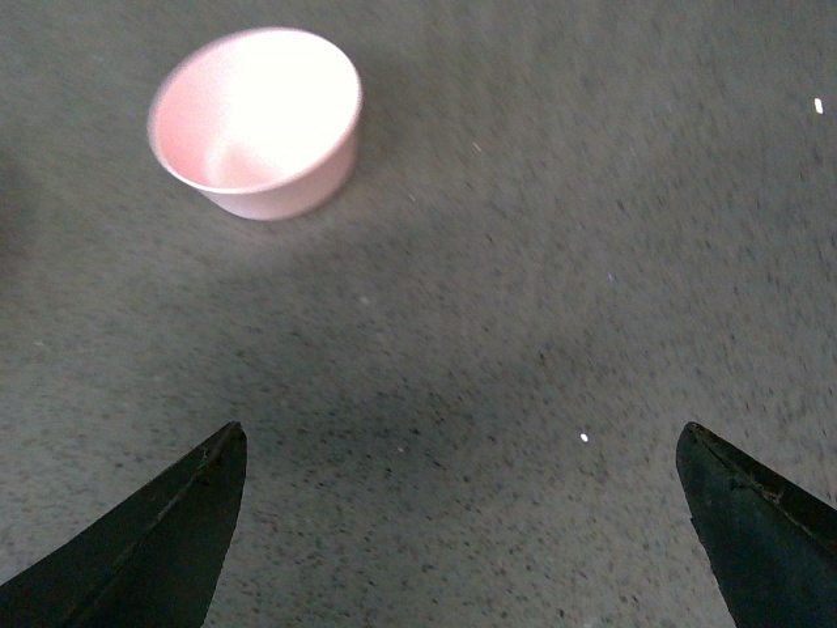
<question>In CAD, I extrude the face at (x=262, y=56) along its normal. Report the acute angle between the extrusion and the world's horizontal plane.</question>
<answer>approximately 25 deg</answer>
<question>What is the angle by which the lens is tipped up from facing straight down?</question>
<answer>approximately 26 deg</answer>
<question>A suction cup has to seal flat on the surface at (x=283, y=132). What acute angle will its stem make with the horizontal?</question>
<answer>approximately 89 deg</answer>
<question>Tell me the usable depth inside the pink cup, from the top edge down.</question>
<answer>approximately 0.042 m</answer>
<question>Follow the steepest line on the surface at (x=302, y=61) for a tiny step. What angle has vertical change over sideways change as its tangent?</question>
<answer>approximately 67 deg</answer>
